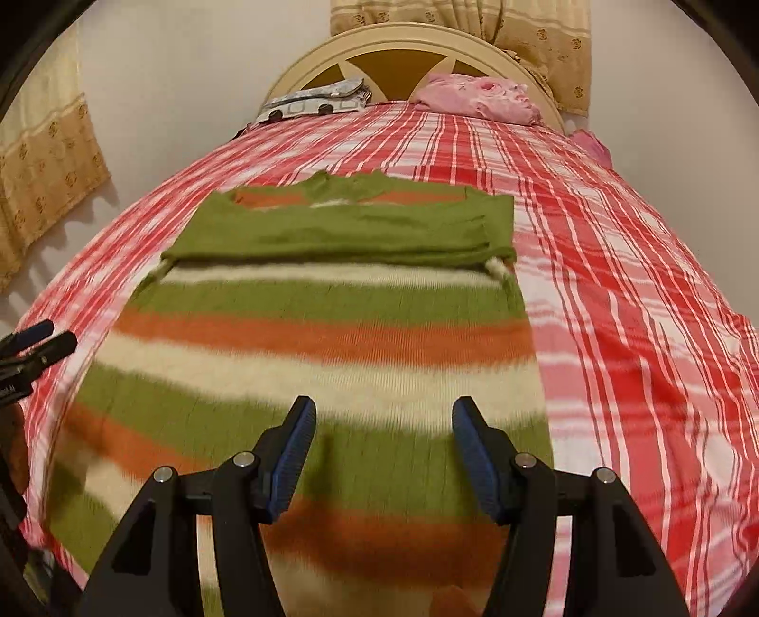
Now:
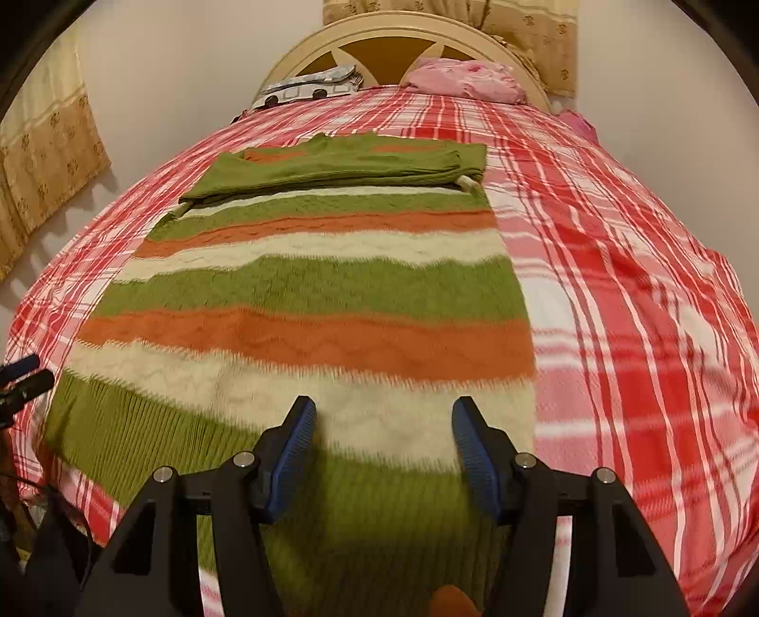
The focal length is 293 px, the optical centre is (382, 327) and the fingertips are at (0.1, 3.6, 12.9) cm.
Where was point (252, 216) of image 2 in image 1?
[237, 303]
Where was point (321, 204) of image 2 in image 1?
[315, 294]
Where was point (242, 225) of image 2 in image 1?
[225, 320]
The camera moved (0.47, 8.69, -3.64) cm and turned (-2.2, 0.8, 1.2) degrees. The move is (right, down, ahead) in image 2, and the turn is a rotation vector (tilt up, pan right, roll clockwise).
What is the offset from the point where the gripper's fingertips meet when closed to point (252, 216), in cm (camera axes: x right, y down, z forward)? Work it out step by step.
Same point in image 1: (237, 303)
Lens distortion: too large to triangulate
Depth by eye ≈ 25.9 cm
Right of the camera ≈ -13.2 cm
Down from the camera ≈ -11.2 cm
From the fingertips = (right, down, depth) − fingertips = (-13.2, -11.2, 25.9) − (0.1, 3.6, 12.9) = (-13.3, -14.8, 13.0) cm
Is that point where the fingertips would close? no
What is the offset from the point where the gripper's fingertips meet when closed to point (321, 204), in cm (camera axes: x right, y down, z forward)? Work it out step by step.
Same point in image 1: (315, 294)
Lens distortion: too large to triangulate
Depth by eye ≈ 25.5 cm
Right of the camera ≈ -5.8 cm
Down from the camera ≈ -11.6 cm
From the fingertips = (right, down, depth) − fingertips = (-5.8, -11.6, 25.5) − (0.1, 3.6, 12.9) = (-5.9, -15.2, 12.6) cm
Is that point where the fingertips would close? no
